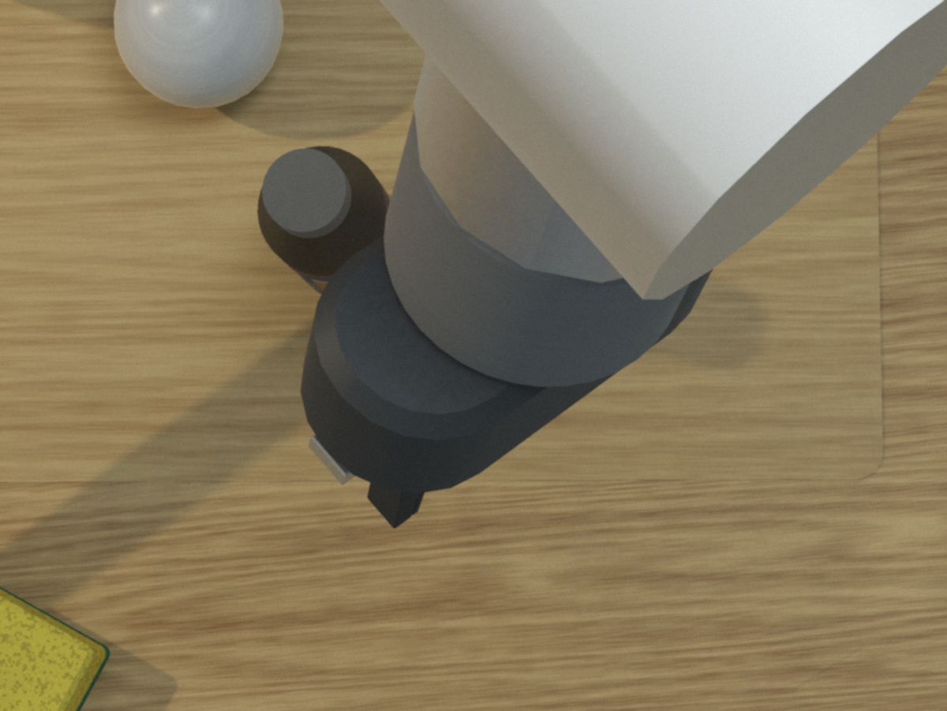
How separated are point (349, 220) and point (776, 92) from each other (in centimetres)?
46.6

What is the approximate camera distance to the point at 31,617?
91.7 centimetres

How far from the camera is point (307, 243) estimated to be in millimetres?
851

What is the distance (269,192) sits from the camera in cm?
83.4

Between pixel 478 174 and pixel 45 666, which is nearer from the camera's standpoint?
pixel 478 174

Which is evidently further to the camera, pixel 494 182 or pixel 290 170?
pixel 290 170

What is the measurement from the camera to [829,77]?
0.392 m

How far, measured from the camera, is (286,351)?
948mm

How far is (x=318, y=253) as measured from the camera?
856mm

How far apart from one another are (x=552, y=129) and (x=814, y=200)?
0.529 m

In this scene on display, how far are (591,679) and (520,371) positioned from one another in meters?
0.413

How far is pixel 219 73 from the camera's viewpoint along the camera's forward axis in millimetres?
910

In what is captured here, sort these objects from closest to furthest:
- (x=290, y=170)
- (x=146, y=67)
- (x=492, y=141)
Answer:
(x=492, y=141), (x=290, y=170), (x=146, y=67)

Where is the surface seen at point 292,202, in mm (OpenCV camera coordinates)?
(-64, -54, 833)

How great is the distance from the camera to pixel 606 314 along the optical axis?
0.507 meters

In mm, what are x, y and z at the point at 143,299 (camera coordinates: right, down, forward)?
(-134, -23, 956)

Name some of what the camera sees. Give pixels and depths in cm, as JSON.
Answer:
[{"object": "bottle", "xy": [320, 210], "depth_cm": 83.2}]

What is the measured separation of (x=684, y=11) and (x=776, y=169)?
0.039 m
